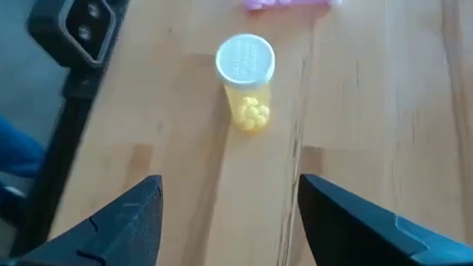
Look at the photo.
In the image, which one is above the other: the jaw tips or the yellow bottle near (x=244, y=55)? the yellow bottle near (x=244, y=55)
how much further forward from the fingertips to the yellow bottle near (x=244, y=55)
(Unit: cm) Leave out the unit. 5.8
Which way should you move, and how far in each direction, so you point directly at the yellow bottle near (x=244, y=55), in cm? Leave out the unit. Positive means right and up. 0.7, 3.4
